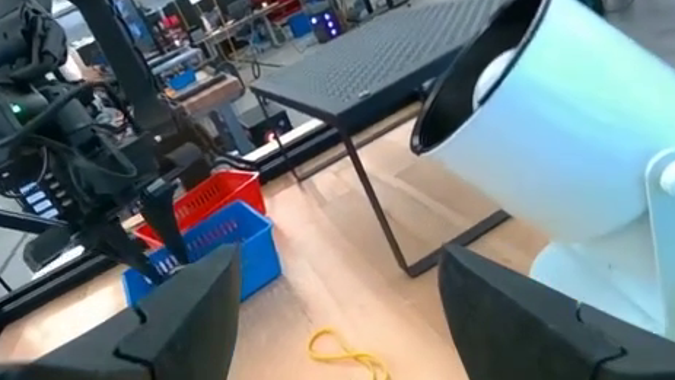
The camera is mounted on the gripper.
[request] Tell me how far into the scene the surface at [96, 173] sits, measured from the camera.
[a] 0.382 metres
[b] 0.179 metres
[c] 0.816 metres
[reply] a
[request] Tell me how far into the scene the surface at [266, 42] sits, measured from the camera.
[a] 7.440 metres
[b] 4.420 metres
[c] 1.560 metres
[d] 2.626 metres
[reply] b
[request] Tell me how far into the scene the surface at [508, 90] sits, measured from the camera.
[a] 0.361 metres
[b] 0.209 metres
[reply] b
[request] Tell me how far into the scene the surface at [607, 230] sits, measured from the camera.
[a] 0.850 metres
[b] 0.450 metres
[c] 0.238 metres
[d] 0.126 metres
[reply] c
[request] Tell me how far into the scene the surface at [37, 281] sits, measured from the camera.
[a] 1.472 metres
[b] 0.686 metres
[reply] b
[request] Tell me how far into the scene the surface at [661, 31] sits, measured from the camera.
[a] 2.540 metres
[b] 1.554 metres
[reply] a
